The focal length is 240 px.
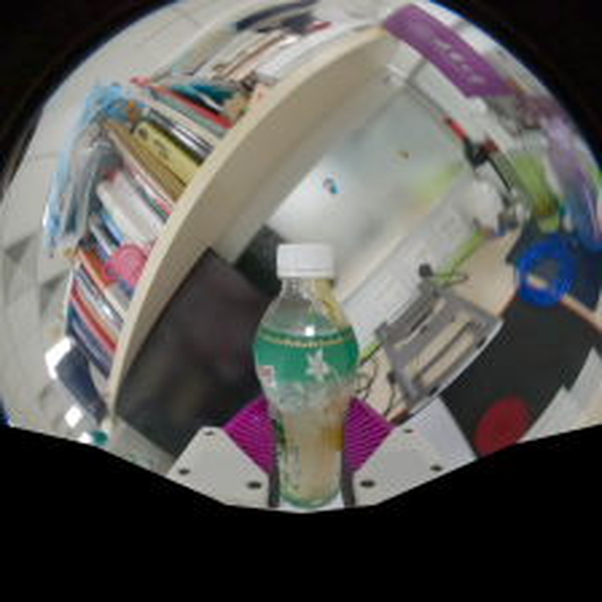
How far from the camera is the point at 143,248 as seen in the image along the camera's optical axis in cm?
31.4

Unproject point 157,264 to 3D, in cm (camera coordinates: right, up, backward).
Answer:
(-21.2, 5.2, -29.5)

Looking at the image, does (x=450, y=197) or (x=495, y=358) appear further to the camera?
(x=450, y=197)

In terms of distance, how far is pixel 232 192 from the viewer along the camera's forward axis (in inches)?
13.66

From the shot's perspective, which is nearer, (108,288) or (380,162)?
(108,288)

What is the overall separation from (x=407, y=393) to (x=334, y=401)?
0.347 meters

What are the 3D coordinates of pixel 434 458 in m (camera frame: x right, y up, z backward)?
(0.053, -0.063, -0.066)

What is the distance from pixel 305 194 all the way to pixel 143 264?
1.175ft

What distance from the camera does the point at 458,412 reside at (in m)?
0.263

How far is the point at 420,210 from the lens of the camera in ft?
1.570

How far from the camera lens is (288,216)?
1.648ft

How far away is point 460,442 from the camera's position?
21.8cm

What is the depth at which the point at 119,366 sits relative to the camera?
0.382 m

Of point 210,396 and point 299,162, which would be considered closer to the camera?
point 299,162

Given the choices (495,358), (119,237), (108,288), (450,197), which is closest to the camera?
(495,358)

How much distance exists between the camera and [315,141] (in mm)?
425

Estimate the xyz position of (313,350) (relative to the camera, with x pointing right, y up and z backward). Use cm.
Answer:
(0.5, -2.2, -10.2)

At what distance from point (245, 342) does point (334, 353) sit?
16.60 inches

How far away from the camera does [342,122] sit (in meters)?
0.403

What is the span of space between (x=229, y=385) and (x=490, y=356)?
0.532m

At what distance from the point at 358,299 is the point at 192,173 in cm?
43.2

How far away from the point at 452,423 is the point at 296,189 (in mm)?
535

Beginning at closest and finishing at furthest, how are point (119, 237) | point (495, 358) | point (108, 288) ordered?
point (495, 358), point (119, 237), point (108, 288)
